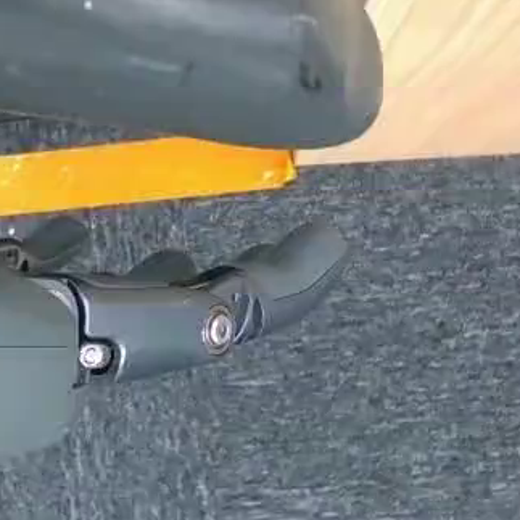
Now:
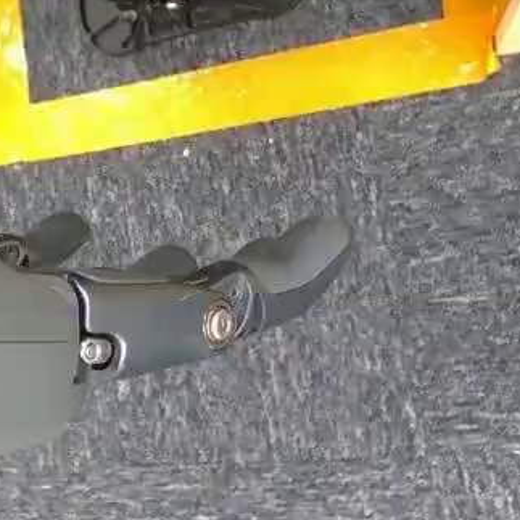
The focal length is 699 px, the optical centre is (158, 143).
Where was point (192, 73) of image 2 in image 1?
[24, 155]
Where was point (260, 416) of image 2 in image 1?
[62, 496]
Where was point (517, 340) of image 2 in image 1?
[298, 421]
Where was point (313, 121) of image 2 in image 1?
[132, 211]
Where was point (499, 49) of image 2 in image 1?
[296, 160]
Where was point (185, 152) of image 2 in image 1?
[11, 231]
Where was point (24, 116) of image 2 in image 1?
out of view
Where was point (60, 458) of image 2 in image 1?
out of view
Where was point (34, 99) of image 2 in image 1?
out of view
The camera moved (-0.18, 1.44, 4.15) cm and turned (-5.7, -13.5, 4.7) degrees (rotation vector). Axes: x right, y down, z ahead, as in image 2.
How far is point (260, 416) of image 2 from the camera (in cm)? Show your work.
In image 1: (62, 496)
Lens distortion: small
Corrected for the turn = (62, 496) rotated by (5.7, 13.5, -4.7) degrees = (253, 412)
Disparity in x = 253 - 260 = -7 px, too small to triangulate
Depth ~ 66.6 cm
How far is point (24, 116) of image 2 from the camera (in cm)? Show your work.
In image 1: out of view, so can't triangulate
Depth ~ 77.0 cm
